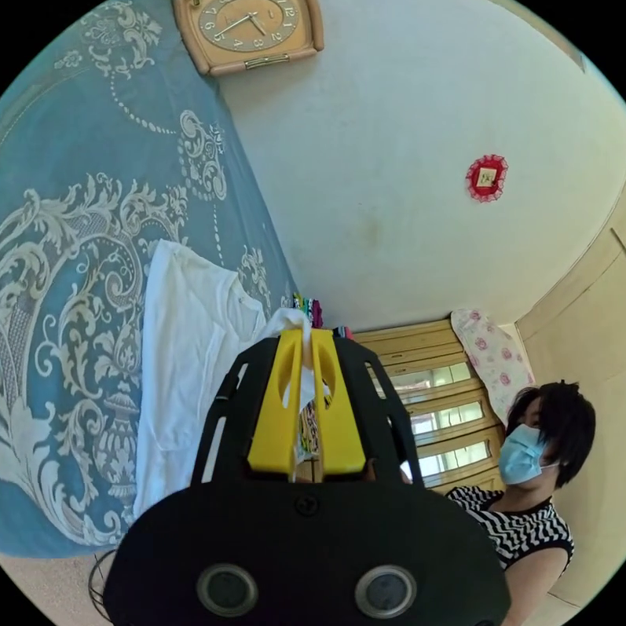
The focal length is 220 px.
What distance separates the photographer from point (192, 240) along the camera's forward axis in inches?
13.42

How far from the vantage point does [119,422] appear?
0.468 feet

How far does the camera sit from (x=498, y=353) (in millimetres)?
1589

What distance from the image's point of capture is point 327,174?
778mm

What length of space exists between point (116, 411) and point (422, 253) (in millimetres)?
1429

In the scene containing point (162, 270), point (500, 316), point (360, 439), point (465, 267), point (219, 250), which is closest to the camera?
point (360, 439)

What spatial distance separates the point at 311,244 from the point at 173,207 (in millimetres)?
849

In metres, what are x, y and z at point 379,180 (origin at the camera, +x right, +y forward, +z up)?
(0.277, 0.808, 0.556)

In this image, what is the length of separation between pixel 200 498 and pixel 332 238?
112.6 centimetres

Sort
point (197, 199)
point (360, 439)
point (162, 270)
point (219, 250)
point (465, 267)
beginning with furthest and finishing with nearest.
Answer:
1. point (465, 267)
2. point (219, 250)
3. point (197, 199)
4. point (162, 270)
5. point (360, 439)

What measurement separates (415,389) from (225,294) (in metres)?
1.763

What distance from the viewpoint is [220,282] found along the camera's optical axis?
0.407 meters

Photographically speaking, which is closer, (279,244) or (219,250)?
(219,250)

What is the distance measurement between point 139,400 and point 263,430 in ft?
0.686

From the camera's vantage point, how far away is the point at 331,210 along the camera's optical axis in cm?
92.7

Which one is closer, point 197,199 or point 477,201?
point 197,199

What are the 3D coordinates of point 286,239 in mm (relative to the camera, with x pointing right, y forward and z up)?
(-128, 1044, 358)

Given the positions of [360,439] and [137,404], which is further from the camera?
[137,404]

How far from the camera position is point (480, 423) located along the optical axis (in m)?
1.397

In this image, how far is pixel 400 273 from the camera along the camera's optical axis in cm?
136.2

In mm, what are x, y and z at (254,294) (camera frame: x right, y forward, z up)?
(-170, 624, 54)

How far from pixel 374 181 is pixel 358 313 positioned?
1.092 meters

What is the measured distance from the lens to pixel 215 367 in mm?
342
